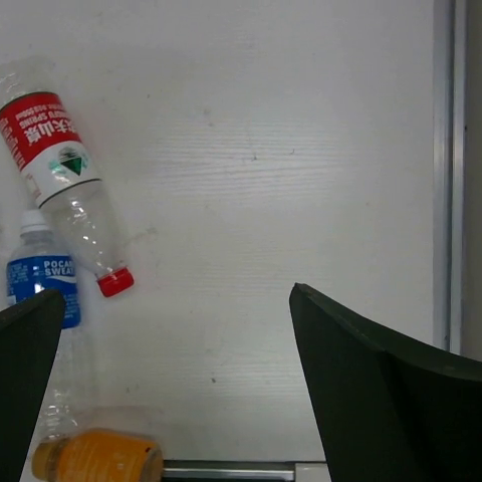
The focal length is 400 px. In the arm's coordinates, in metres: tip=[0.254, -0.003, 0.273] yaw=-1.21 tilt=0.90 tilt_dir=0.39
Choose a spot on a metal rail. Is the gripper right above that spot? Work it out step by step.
Metal rail: at (446, 170)
Going straight down, the gripper lands at: (196, 270)
Offset right in the picture ~ 0.258 m
Offset up in the picture ~ 0.097 m
Picture right, in the arm's axes = (cos(yaw), sin(yaw)) = (cos(-1.21), sin(-1.21)) = (0.353, -0.936)
Picture up, in the arm's axes = (-sin(yaw), cos(yaw)) = (0.936, 0.353)
Move = offset right * picture right + offset up * picture up = 0.258 * (0.353, -0.936) + 0.097 * (0.936, 0.353) = (0.182, -0.207) m
Target = tip + move = (0.254, -0.003) + (0.182, -0.207) = (0.436, -0.210) m
Length of the move = sqrt(0.182**2 + (-0.207)**2) = 0.276 m
Lined up (within 0.02 m)? 0.276 >= 0.02, so no
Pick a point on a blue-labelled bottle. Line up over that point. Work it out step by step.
Blue-labelled bottle: at (43, 270)
Going straight down, the gripper lands at: (196, 270)
Offset right in the picture ~ -0.136 m
Offset up in the picture ~ 0.003 m
Picture right, in the arm's axes = (cos(yaw), sin(yaw)) = (cos(-1.21), sin(-1.21)) = (0.353, -0.936)
Picture up, in the arm's axes = (-sin(yaw), cos(yaw)) = (0.936, 0.353)
Move = offset right * picture right + offset up * picture up = -0.136 * (0.353, -0.936) + 0.003 * (0.936, 0.353) = (-0.045, 0.128) m
Target = tip + move = (0.254, -0.003) + (-0.045, 0.128) = (0.209, 0.125) m
Length of the move = sqrt((-0.045)**2 + 0.128**2) = 0.136 m
Lined up before moving (within 0.02 m)? 0.136 >= 0.02, so no
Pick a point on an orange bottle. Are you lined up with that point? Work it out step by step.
Orange bottle: at (97, 457)
Going straight down, the gripper lands at: (196, 270)
Offset right in the picture ~ -0.090 m
Offset up in the picture ~ -0.166 m
Picture right, in the arm's axes = (cos(yaw), sin(yaw)) = (cos(-1.21), sin(-1.21)) = (0.353, -0.936)
Picture up, in the arm's axes = (-sin(yaw), cos(yaw)) = (0.936, 0.353)
Move = offset right * picture right + offset up * picture up = -0.090 * (0.353, -0.936) + (-0.166) * (0.936, 0.353) = (-0.187, 0.026) m
Target = tip + move = (0.254, -0.003) + (-0.187, 0.026) = (0.067, 0.023) m
Length of the move = sqrt((-0.187)**2 + 0.026**2) = 0.189 m
Lined up (within 0.02 m)? 0.189 >= 0.02, so no
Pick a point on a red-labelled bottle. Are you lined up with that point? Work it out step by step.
Red-labelled bottle: at (54, 170)
Going straight down, the gripper lands at: (196, 270)
Offset right in the picture ~ -0.118 m
Offset up in the picture ~ 0.089 m
Picture right, in the arm's axes = (cos(yaw), sin(yaw)) = (cos(-1.21), sin(-1.21)) = (0.353, -0.936)
Picture up, in the arm's axes = (-sin(yaw), cos(yaw)) = (0.936, 0.353)
Move = offset right * picture right + offset up * picture up = -0.118 * (0.353, -0.936) + 0.089 * (0.936, 0.353) = (0.042, 0.142) m
Target = tip + move = (0.254, -0.003) + (0.042, 0.142) = (0.296, 0.139) m
Length of the move = sqrt(0.042**2 + 0.142**2) = 0.148 m
Lined up (within 0.02 m)? 0.148 >= 0.02, so no
